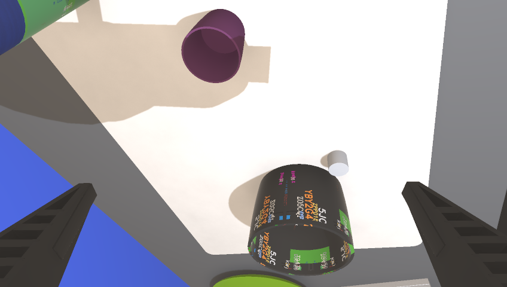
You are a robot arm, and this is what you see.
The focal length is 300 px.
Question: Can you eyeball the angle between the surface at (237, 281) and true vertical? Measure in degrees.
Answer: Approx. 90°

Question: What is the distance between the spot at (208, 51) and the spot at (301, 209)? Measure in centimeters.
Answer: Approx. 18.7cm

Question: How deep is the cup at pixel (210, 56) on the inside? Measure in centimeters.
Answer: Approx. 4.6cm

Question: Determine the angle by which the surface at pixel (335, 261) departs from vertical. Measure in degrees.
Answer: Approx. 0°

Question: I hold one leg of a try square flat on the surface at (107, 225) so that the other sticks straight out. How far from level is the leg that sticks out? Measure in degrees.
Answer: Approx. 0°

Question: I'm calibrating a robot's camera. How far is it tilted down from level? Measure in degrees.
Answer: Approx. 47°

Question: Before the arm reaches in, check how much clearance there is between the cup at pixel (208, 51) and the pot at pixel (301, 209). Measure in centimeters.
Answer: Approx. 15.4cm

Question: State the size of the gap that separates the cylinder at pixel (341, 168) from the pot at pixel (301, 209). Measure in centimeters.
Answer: Approx. 1.2cm

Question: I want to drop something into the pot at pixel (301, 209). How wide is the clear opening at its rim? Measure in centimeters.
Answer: Approx. 11.5cm

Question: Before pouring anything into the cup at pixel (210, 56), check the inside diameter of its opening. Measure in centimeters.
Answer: Approx. 4.5cm

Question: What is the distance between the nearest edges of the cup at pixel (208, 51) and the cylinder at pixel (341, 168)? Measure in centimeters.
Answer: Approx. 16.1cm

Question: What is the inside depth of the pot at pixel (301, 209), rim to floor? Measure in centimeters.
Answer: Approx. 8.3cm

